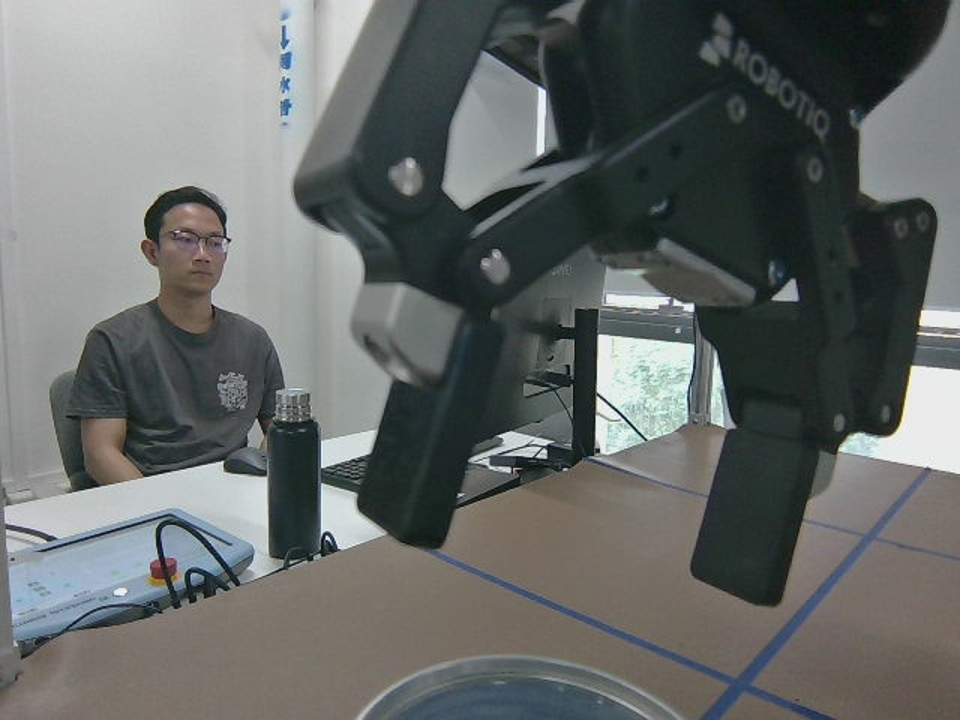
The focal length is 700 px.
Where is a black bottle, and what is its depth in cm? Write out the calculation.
Location: (294, 434)
Opposite edges: (269, 474), (317, 473)
Size in pixels = √((317 − 269)² + (474 − 473)²) = 48 px
Real size ≈ 6.3 cm
Distance from the camera = focal length × real size / size in pixels = 700 × 6.3 / 48 = 91.9 cm
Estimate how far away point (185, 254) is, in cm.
157.5
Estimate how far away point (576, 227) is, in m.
0.12
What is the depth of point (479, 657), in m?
0.52
